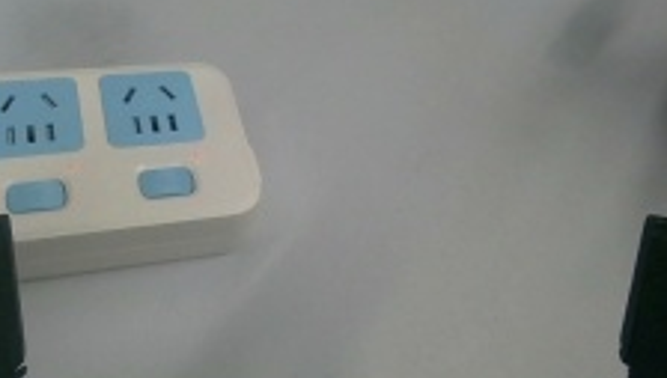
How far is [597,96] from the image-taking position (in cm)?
35.1

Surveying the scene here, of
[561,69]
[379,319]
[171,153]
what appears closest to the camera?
[171,153]

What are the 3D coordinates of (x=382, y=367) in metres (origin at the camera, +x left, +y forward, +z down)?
(-0.017, 0.231, 0.063)

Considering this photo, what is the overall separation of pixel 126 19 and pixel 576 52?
0.785ft

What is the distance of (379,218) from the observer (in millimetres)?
268

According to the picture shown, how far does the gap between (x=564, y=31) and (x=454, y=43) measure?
7.3 cm

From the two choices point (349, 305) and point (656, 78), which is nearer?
point (349, 305)

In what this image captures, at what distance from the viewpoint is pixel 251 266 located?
239mm

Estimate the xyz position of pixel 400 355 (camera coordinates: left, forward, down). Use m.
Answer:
(-0.023, 0.236, 0.060)

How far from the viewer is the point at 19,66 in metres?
0.261

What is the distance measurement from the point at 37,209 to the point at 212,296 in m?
0.068

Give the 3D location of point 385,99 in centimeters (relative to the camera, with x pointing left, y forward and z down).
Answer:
(-2.3, 30.8, -4.2)

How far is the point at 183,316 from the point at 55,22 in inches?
6.02

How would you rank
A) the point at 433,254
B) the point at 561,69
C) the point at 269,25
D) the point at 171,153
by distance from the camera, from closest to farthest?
the point at 171,153, the point at 433,254, the point at 269,25, the point at 561,69

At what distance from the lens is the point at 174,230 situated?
0.692 ft

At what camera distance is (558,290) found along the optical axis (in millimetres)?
273

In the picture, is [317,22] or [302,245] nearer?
[302,245]

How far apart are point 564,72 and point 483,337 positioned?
170 mm

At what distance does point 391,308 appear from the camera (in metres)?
0.246

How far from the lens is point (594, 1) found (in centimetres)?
40.1

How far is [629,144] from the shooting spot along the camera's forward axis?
0.336 meters

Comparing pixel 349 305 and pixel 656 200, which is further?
pixel 656 200

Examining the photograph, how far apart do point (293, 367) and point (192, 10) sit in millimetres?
180
